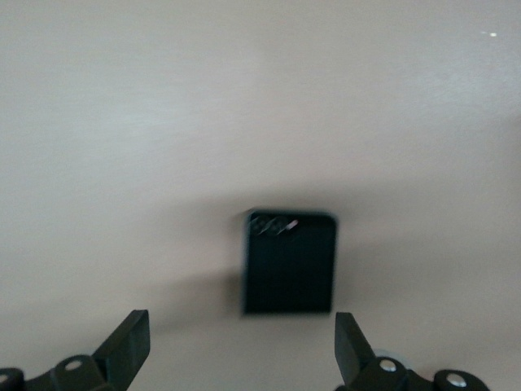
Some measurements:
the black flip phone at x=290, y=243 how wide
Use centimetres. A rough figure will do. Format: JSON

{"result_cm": 7}

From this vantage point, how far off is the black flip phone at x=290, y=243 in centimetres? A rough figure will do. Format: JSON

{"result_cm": 23}

